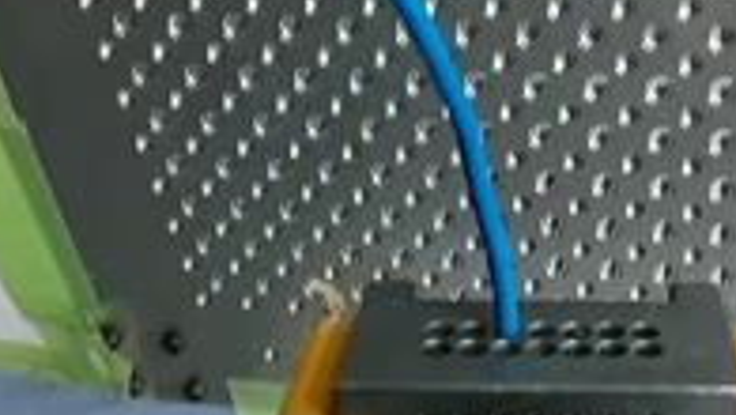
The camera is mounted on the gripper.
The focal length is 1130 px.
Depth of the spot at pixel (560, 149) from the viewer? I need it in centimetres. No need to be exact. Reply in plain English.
Measured from the camera, the spot at pixel (560, 149) is 38 centimeters away.
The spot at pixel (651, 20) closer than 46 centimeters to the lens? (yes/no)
yes
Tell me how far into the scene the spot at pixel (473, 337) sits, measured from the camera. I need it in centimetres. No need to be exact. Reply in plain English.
The range from the camera to the spot at pixel (473, 337) is 12 centimeters.
